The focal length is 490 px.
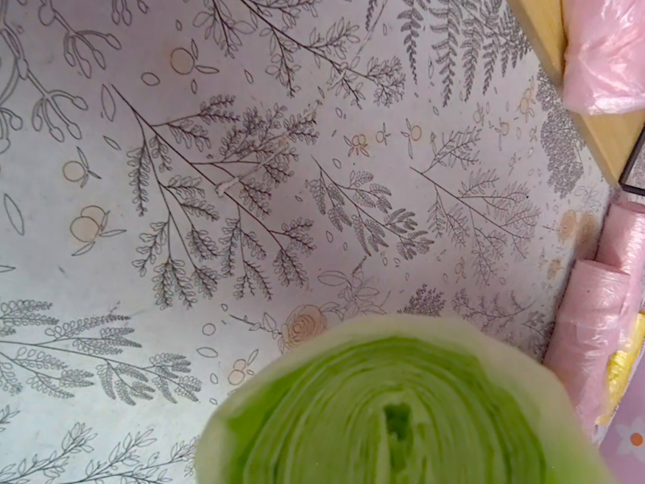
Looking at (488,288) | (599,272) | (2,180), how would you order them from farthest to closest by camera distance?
1. (599,272)
2. (488,288)
3. (2,180)

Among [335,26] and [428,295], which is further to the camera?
[428,295]

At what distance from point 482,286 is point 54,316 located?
0.27 m

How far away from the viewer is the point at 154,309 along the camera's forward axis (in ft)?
0.73

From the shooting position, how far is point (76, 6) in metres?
0.18

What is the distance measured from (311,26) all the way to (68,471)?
8.01 inches

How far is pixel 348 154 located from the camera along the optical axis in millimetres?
257

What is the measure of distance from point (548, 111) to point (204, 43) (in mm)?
260

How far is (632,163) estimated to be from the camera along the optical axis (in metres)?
0.43

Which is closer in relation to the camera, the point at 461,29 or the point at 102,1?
the point at 102,1

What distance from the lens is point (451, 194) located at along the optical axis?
31.3 cm

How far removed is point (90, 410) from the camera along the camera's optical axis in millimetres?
220

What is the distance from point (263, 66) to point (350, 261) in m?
0.11

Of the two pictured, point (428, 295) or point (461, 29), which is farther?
point (428, 295)

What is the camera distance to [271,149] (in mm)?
232

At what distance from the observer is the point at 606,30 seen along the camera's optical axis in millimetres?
277

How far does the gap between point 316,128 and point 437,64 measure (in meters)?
0.09

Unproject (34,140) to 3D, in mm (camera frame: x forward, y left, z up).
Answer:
(183, 93, 32)

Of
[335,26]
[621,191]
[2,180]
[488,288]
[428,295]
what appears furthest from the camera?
[621,191]

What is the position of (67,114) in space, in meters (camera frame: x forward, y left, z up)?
(0.186, 0.085, 0.040)

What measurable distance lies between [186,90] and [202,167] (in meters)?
0.03

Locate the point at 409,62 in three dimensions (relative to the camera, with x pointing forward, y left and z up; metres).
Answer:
(0.263, -0.048, 0.090)

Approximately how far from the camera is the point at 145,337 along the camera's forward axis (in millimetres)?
224
